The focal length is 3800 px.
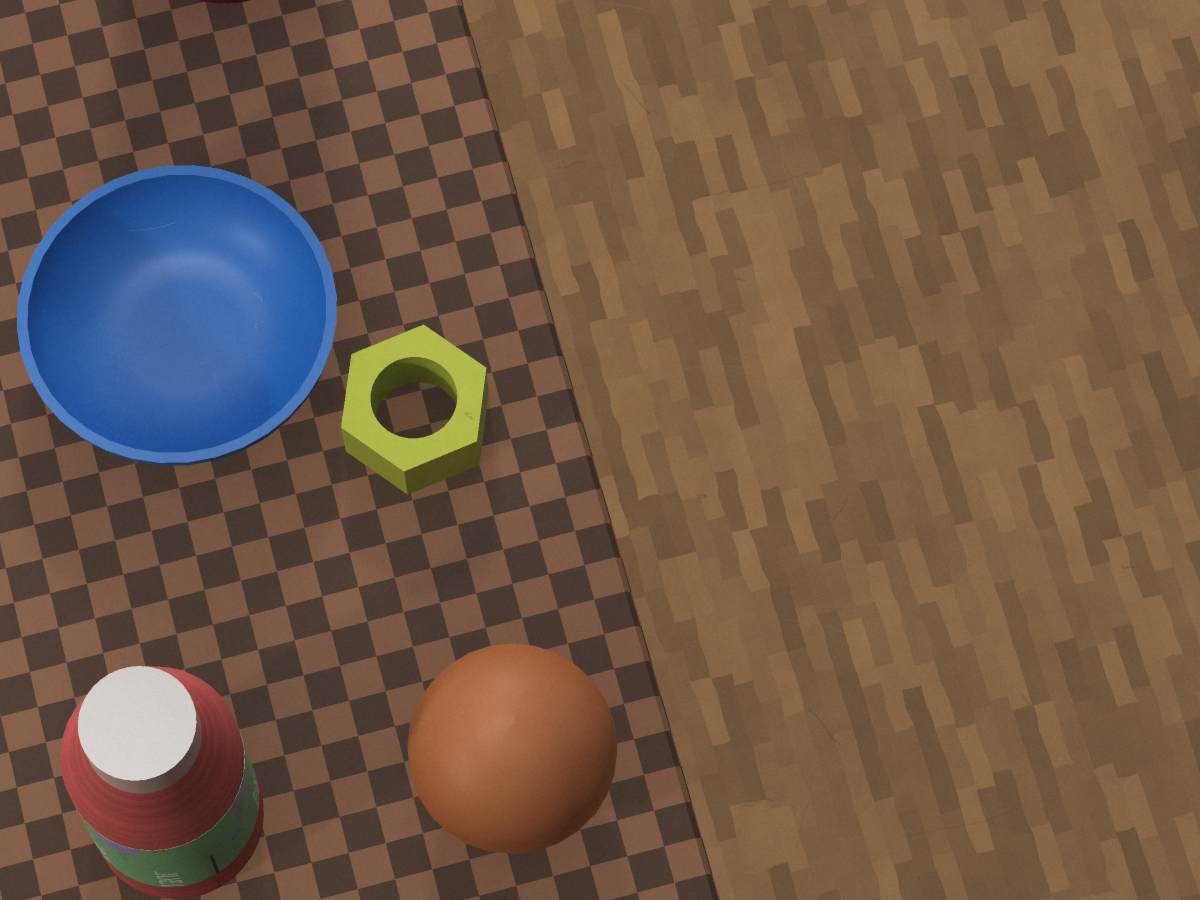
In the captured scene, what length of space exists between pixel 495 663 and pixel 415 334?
113 mm

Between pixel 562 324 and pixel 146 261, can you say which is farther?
pixel 562 324

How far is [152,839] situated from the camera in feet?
3.22

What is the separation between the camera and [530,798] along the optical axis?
1.00 metres

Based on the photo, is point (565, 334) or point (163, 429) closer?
point (163, 429)

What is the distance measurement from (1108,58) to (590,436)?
320mm

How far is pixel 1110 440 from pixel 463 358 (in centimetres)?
77.2

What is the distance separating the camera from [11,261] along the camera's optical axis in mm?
1108

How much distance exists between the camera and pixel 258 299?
43.28 inches

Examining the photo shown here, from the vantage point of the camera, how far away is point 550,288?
1.82m

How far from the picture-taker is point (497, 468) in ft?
3.56

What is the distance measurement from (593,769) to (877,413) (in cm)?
80.6

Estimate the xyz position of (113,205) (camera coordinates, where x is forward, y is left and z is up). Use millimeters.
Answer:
(1093, 140, 70)

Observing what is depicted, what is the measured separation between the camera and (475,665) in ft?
3.33

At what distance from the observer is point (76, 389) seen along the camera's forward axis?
108.4 cm

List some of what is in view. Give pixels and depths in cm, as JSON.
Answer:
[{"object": "nut", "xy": [403, 368], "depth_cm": 108.3}, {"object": "ball", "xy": [512, 748], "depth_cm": 100.0}]

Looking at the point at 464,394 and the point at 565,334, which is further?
the point at 565,334

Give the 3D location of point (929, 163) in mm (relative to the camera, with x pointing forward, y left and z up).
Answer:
(1843, -160, 139)
